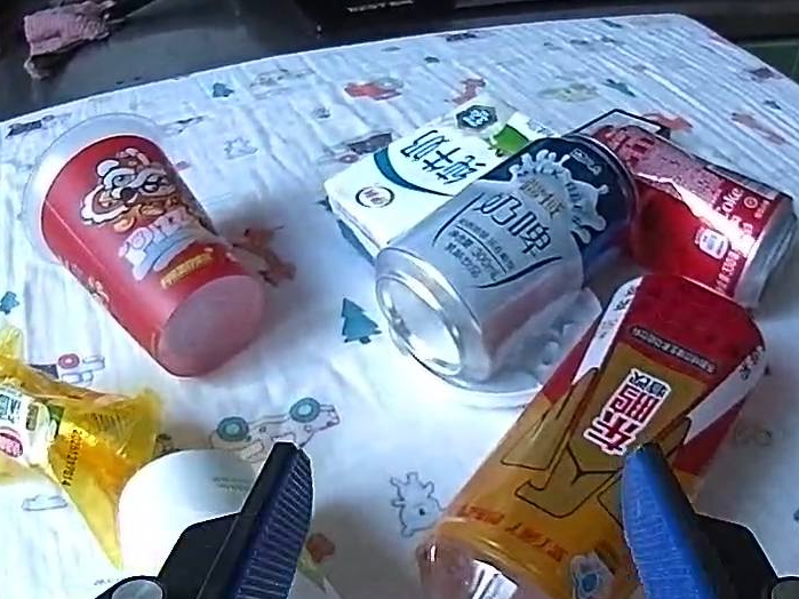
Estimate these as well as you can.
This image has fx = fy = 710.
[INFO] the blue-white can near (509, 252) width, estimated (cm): 6.0
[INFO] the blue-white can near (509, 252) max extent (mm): 122
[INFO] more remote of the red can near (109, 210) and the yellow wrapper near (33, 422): red can
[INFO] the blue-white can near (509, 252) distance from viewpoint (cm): 26.4
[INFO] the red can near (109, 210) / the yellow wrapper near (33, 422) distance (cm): 10.7
